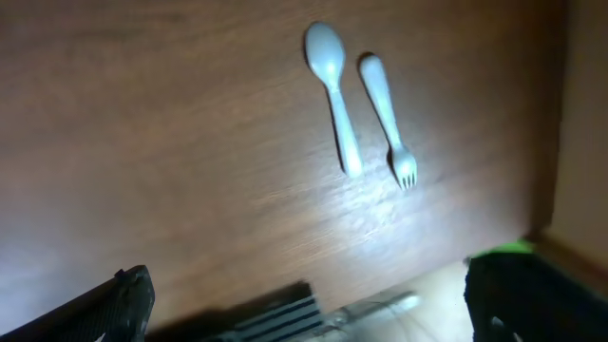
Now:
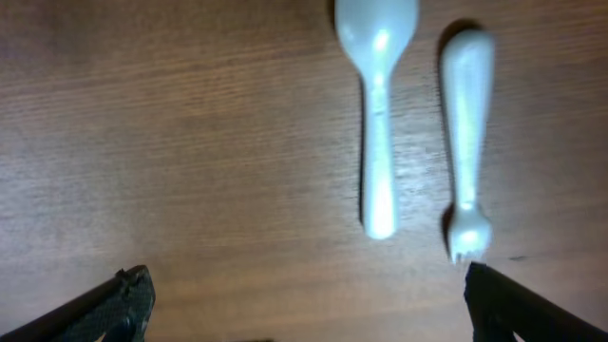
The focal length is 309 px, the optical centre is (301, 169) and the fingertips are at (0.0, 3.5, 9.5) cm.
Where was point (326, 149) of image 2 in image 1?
[314, 128]
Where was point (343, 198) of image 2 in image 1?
[329, 156]
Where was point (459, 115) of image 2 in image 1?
[376, 95]
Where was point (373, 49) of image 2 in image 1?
[327, 70]
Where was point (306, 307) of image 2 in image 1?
[323, 242]
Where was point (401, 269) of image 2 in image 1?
[374, 199]
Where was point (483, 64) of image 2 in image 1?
[379, 70]
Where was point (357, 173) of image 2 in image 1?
[334, 139]
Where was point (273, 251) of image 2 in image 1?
[296, 200]
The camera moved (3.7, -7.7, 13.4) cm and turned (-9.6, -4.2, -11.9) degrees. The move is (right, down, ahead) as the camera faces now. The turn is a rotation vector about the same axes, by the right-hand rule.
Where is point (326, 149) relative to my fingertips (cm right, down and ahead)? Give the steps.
Same point in image 1: (314, 128)
Lens distortion: small
Without the rotation = (314, 128) rotated by (9.6, 4.2, 11.9) degrees = (352, 80)
Shift in y = 80 − 149 = -69 px
Pixels from centre = 80 − 169 = -89 px
Depth = (focal length × move down − pixels from centre × move ahead) ÷ shift = (309 × (-7.7) − (-89) × 13.4) ÷ (-69) = (-2379.3 − (-1192.6)) ÷ (-69) = -1186.7 ÷ (-69) = 17.2 cm
Right of the camera = (x − centre x) × depth ÷ focal length = (326 − 301) × 17.2 ÷ 309 = 1.4 cm
Down from the camera = (y − centre y) × depth ÷ focal length = (149 − 169) × 17.2 ÷ 309 = -1.1 cm
Offset = (right, down, depth) − fingertips = (1.4, -1.1, 17.2) − (0.0, 3.5, 9.5) = (1.4, -4.6, 7.7) cm
Is that point where the fingertips would close? no
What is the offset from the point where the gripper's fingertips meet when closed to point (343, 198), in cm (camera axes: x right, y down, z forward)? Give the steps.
Same point in image 1: (329, 156)
Lens distortion: small
Without the rotation = (329, 156) rotated by (9.6, 4.2, 11.9) degrees = (360, 112)
Shift in y = 112 − 198 = -86 px
Pixels from centre = 112 − 169 = -57 px
Depth = (focal length × move down − pixels from centre × move ahead) ÷ shift = (309 × (-7.7) − (-57) × 13.4) ÷ (-86) = (-2379.3 − (-763.8)) ÷ (-86) = -1615.5 ÷ (-86) = 18.8 cm
Right of the camera = (x − centre x) × depth ÷ focal length = (343 − 301) × 18.8 ÷ 309 = 2.6 cm
Down from the camera = (y − centre y) × depth ÷ focal length = (198 − 169) × 18.8 ÷ 309 = 1.8 cm
Offset = (right, down, depth) − fingertips = (2.6, 1.8, 18.8) − (0.0, 3.5, 9.5) = (2.6, -1.7, 9.3) cm
Is that point where the fingertips would close? no
